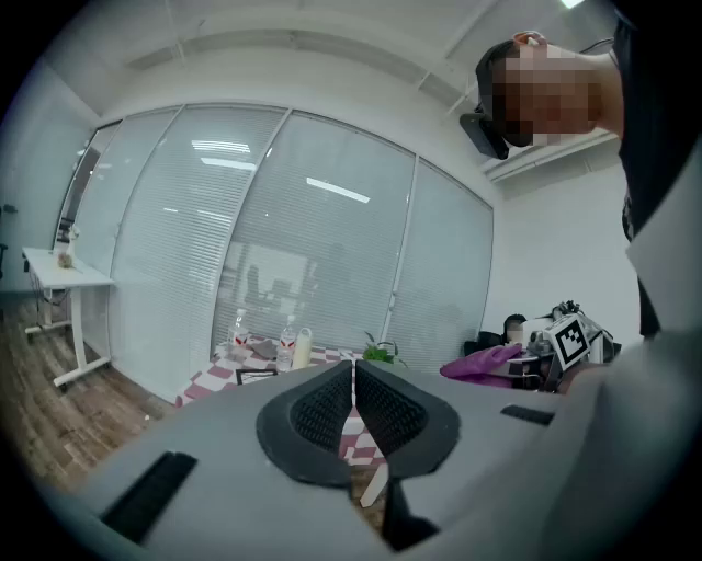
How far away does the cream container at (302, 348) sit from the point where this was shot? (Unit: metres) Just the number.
0.564
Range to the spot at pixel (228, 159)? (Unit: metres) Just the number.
0.826
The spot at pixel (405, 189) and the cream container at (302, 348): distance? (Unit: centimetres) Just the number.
128.7
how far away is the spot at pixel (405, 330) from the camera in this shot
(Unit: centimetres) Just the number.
114.8
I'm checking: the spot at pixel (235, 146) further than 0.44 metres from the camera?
yes
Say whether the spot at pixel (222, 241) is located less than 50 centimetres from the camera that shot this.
no
